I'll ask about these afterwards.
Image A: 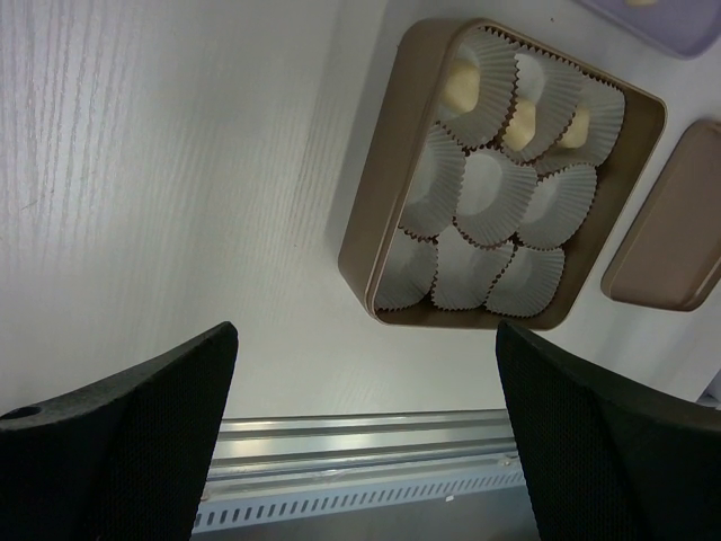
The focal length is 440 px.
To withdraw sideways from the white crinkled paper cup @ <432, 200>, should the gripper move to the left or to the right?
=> Left
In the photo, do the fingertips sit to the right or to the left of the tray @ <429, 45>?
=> Left
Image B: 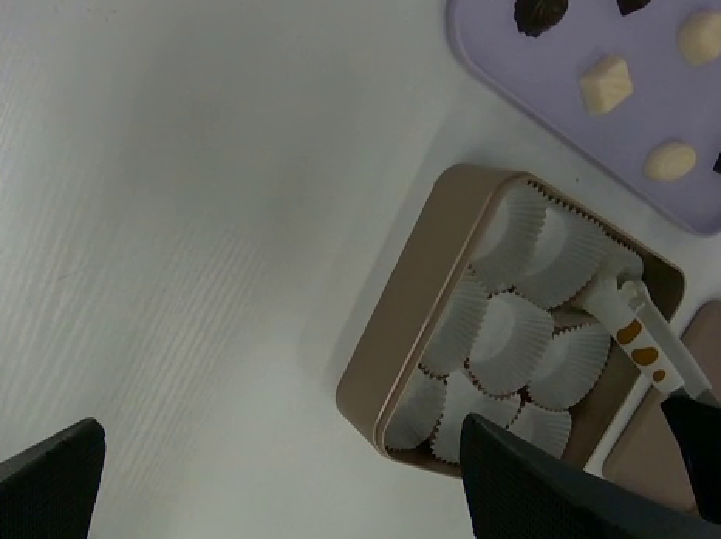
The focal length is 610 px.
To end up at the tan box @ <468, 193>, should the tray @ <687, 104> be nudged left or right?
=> Left
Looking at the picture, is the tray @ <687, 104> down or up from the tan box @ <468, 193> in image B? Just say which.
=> Up
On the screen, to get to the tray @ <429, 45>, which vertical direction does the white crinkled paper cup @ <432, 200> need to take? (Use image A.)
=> Up
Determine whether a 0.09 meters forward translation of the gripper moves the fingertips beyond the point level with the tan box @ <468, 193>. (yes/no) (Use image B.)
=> No
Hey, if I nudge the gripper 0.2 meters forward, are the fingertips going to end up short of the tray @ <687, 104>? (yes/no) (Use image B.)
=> Yes
